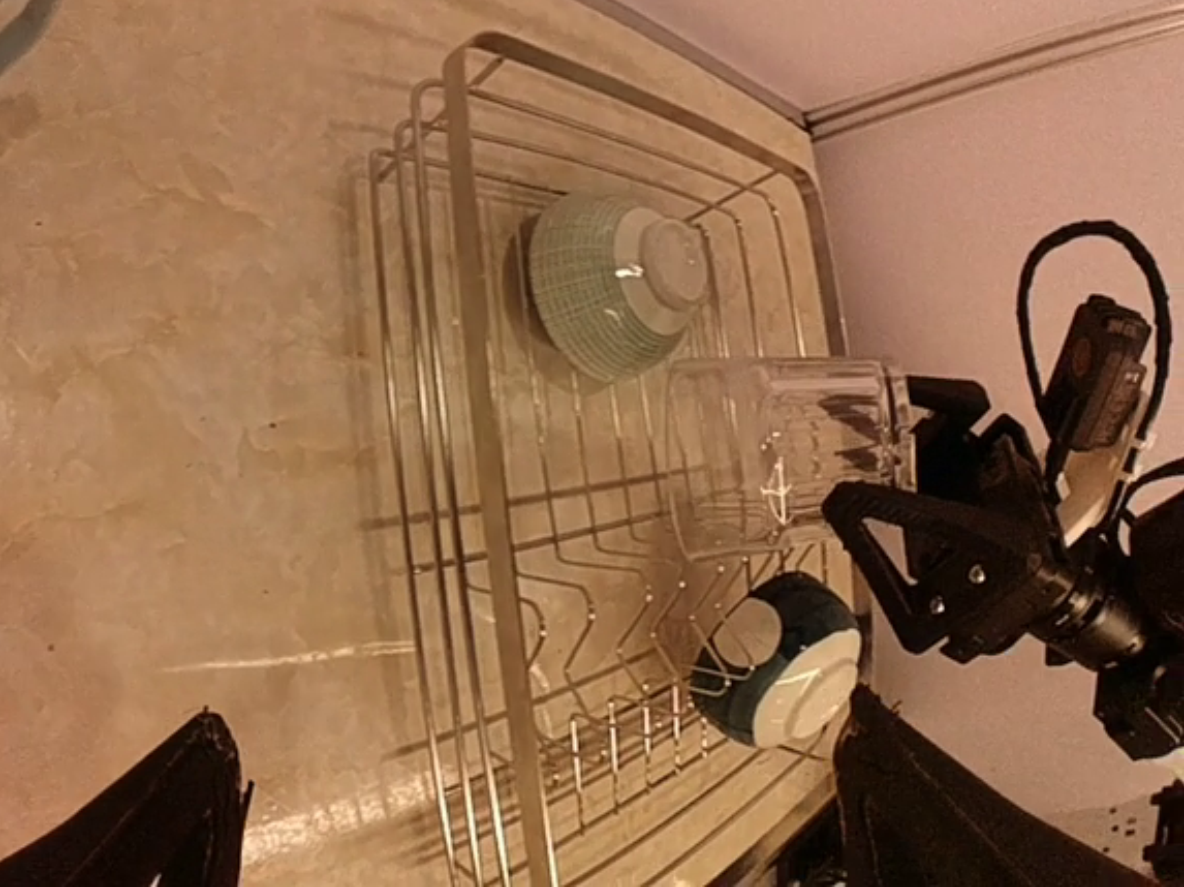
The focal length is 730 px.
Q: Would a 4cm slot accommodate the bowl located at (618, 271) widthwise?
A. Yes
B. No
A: B
